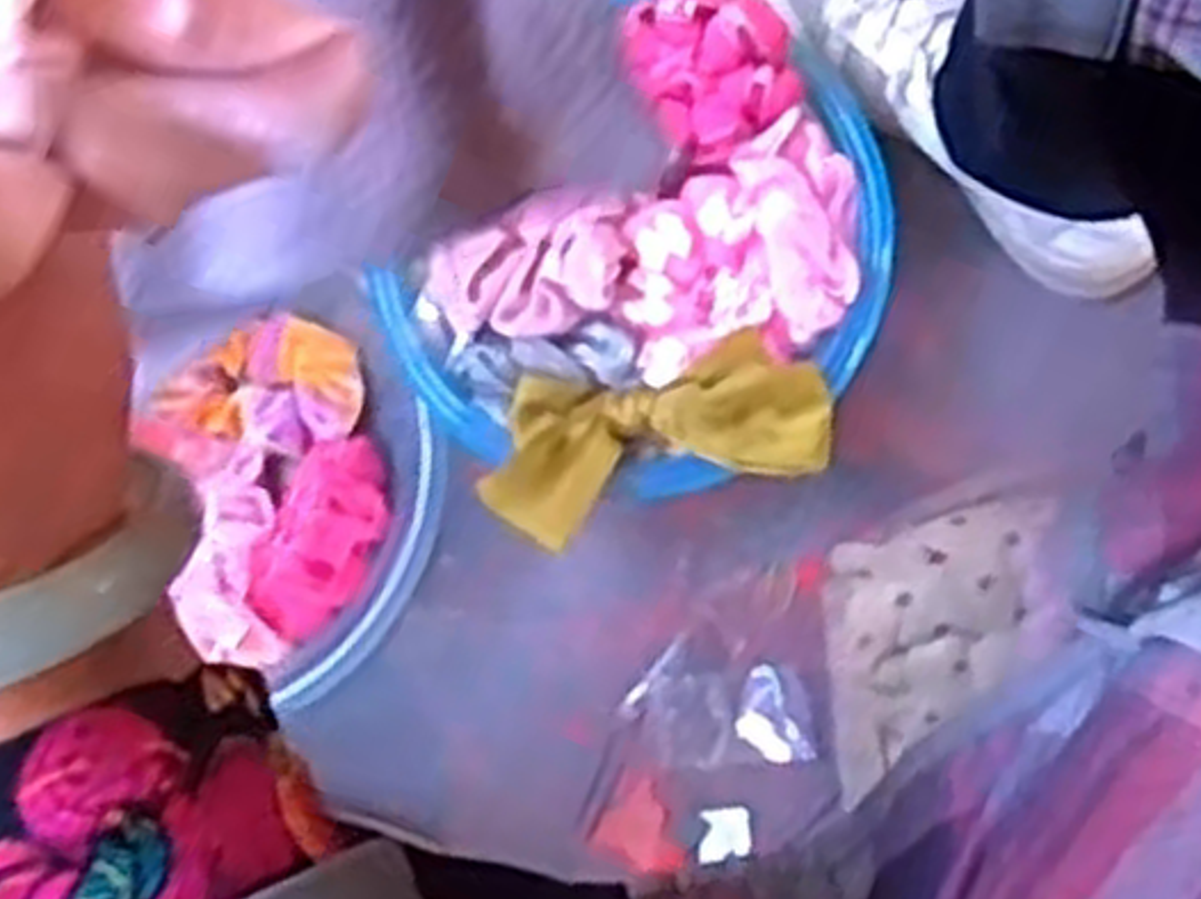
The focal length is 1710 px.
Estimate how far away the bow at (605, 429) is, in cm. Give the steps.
Endpoints: (480, 483), (827, 381)
Physical size: about 15.1 cm
Size in pixels = sqrt((827 - 480)^2 + (483 - 381)^2) = 362 px
Distance = focal length * physical size / size in pixels = 1710 * 15.1 / 362 = 71.3 cm
